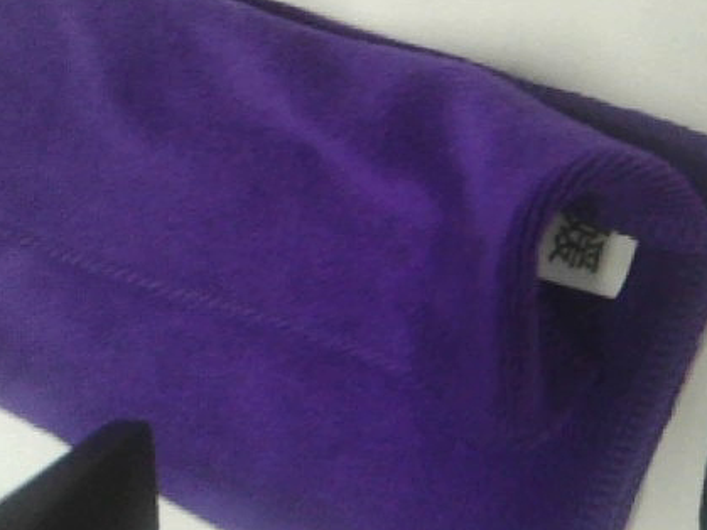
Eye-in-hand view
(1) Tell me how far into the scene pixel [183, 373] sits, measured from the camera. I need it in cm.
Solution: 20.8
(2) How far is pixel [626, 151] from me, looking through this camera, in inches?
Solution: 5.5
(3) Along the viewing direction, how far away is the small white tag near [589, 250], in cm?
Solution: 15.9
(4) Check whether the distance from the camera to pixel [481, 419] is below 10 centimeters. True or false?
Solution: false
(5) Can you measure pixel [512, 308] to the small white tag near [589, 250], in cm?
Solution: 2.0
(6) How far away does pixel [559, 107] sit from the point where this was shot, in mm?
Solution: 165
